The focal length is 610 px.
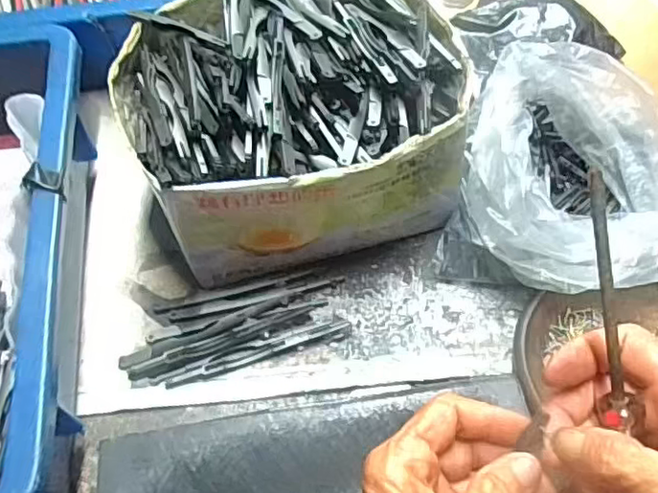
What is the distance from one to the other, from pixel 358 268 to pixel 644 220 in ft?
0.535

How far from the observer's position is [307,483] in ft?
0.975

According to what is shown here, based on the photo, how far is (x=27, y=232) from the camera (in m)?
0.302

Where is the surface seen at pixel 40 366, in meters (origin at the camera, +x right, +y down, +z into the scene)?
(-0.123, 0.051, 0.267)

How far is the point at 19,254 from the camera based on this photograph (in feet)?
0.965

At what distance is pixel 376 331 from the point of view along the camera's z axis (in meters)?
0.346

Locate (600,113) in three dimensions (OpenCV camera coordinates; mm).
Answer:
(155, -76, 342)

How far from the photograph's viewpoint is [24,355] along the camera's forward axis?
266 millimetres

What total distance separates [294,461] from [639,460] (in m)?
0.156

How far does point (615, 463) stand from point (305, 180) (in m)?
0.174

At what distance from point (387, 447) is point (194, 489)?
4.23 inches

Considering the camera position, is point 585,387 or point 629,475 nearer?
point 629,475

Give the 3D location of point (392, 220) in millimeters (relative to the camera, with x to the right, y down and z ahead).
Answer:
(36, -15, 347)

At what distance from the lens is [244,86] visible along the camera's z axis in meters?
0.308

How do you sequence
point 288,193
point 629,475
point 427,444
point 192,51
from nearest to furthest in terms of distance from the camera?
point 629,475 < point 427,444 < point 288,193 < point 192,51

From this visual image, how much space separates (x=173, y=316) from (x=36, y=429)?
11.0cm

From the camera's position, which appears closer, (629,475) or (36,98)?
(629,475)

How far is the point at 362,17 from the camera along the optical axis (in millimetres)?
335

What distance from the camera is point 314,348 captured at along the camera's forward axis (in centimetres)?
34.3

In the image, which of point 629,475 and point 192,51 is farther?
point 192,51

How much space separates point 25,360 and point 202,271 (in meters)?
0.107

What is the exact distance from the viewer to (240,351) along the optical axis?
338 mm

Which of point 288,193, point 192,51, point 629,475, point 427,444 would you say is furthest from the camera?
point 192,51
